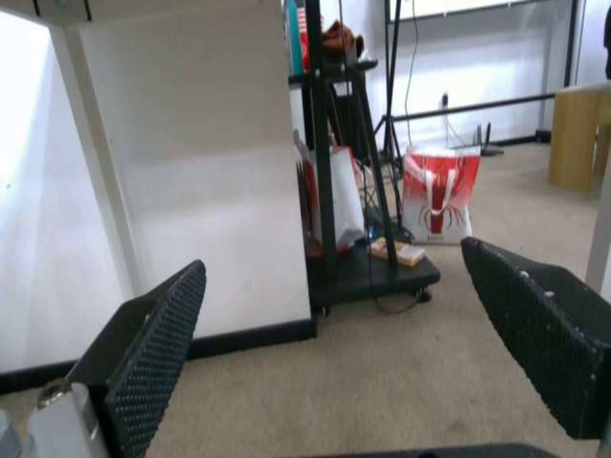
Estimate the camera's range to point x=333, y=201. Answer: roughly 962 mm
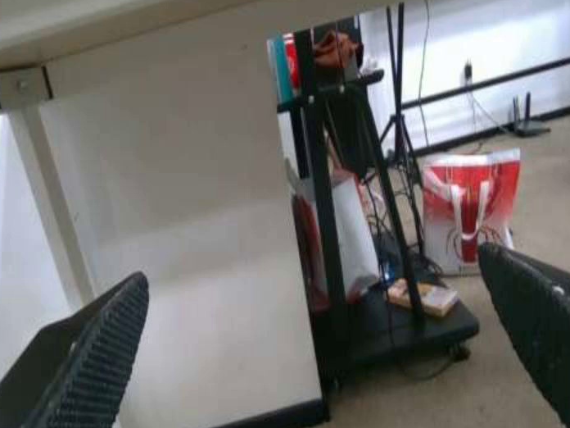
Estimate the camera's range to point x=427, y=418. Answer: roughly 880 mm
